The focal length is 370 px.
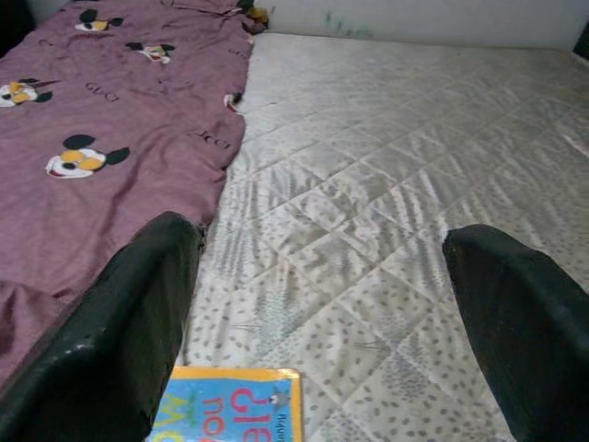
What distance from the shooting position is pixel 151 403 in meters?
0.07

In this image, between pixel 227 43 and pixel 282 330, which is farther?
pixel 227 43

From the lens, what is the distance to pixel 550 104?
1.00 meters

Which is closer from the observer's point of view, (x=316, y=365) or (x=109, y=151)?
(x=316, y=365)

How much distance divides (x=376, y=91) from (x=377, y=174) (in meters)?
0.37

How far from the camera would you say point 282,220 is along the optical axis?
0.61 meters

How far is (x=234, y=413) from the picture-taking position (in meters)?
0.39

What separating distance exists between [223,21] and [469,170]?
2.832ft

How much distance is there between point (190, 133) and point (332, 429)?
0.57 metres

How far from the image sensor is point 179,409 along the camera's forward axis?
0.38 meters

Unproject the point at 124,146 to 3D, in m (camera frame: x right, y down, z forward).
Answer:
(-0.317, -0.132, 0.695)

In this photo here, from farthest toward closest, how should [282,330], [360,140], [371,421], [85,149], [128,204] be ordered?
1. [360,140]
2. [85,149]
3. [128,204]
4. [282,330]
5. [371,421]

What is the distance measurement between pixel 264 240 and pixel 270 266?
0.05 m

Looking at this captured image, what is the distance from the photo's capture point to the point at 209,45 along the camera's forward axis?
1.05 m

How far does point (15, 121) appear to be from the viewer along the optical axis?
0.73 metres

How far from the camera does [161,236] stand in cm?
8.0

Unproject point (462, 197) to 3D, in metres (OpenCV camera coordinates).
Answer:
(0.304, -0.038, 0.684)

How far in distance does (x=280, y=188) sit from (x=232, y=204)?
0.09 metres

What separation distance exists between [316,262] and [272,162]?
0.26 meters

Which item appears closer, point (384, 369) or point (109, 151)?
point (384, 369)

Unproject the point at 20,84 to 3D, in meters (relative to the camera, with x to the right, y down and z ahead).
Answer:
(-0.612, -0.299, 0.836)

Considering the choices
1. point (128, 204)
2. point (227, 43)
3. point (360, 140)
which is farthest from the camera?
point (227, 43)

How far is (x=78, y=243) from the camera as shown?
0.51 meters
